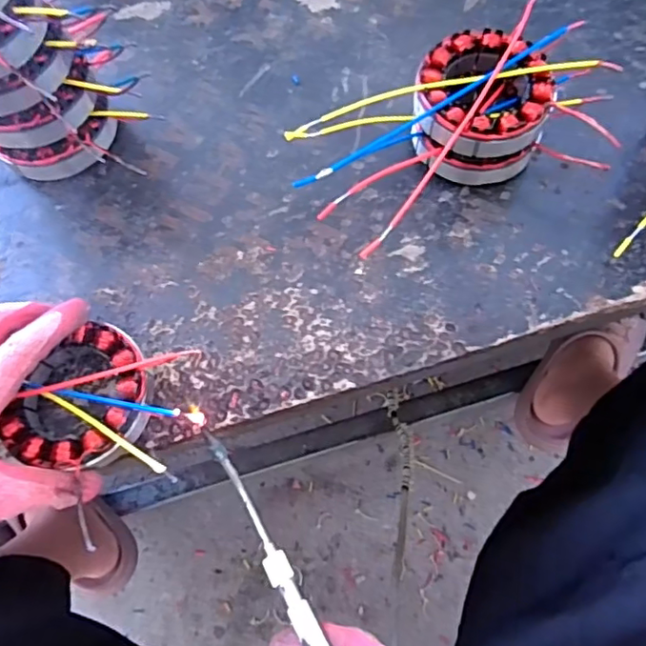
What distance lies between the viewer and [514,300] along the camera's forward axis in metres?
0.372

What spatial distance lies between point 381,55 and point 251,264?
0.679 ft

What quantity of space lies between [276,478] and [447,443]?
26.0 centimetres

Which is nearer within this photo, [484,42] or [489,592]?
[484,42]

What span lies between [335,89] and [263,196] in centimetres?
11.0

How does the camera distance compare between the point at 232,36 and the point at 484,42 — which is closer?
the point at 484,42

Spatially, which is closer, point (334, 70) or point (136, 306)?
point (136, 306)

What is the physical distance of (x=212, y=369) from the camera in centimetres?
36.6

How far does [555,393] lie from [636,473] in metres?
0.311

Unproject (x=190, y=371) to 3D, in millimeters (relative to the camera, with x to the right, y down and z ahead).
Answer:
(-84, 29, 366)

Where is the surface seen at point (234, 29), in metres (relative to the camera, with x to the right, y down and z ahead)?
(-0.073, -0.245, 0.459)

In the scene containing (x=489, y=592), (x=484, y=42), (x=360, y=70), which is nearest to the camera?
(x=484, y=42)

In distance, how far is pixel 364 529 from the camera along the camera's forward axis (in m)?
0.852

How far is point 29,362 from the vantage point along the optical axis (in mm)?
306

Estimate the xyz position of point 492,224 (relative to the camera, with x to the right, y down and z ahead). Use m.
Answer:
(0.116, -0.069, 0.393)

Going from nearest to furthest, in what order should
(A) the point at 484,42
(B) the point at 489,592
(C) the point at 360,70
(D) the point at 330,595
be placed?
1. (A) the point at 484,42
2. (C) the point at 360,70
3. (B) the point at 489,592
4. (D) the point at 330,595

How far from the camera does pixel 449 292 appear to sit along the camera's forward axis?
0.376 m

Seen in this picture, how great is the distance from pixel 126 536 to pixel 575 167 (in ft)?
2.048

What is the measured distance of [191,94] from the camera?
1.419 ft

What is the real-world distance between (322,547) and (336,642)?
58.0 centimetres

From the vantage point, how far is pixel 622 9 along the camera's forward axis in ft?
1.476

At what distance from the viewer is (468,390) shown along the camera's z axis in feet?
2.461

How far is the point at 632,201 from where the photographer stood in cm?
39.0
